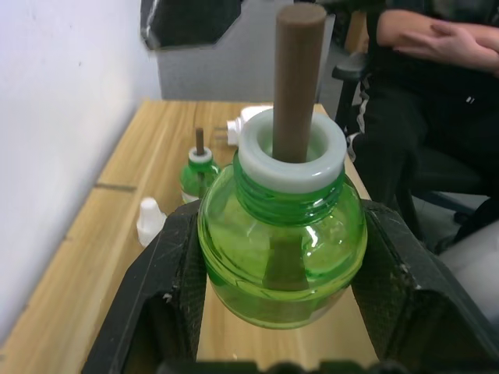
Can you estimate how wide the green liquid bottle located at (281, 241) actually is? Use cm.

4.0cm

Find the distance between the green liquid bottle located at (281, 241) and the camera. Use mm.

67mm

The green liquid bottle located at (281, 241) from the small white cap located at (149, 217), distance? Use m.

0.194m

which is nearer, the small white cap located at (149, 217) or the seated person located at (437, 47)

the small white cap

